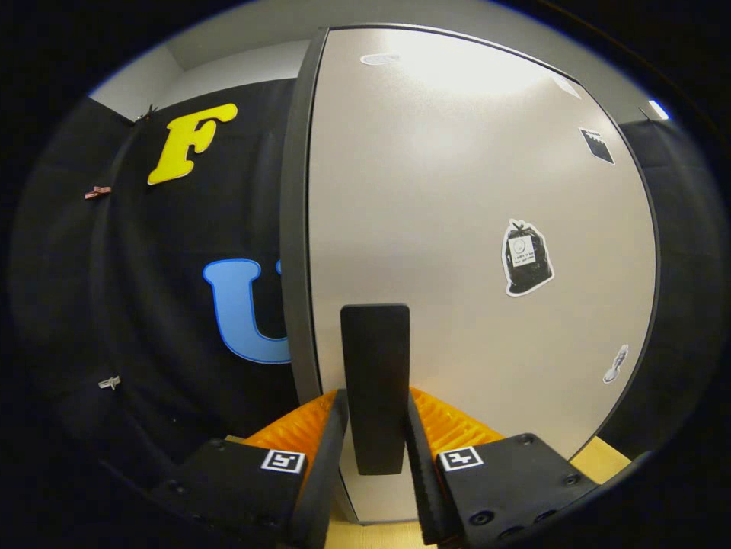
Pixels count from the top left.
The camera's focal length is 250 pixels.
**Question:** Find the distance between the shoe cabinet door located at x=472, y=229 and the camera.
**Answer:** Estimated at 15.2 centimeters.

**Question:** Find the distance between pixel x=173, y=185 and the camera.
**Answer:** Estimated at 54.1 centimeters.

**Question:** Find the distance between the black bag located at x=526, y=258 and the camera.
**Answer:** Estimated at 15.6 centimeters.

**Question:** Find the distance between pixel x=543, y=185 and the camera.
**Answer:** Estimated at 15.4 centimeters.

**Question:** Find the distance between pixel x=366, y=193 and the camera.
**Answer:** Estimated at 14.9 centimeters.

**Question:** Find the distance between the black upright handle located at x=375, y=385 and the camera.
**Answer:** Estimated at 11.4 centimeters.

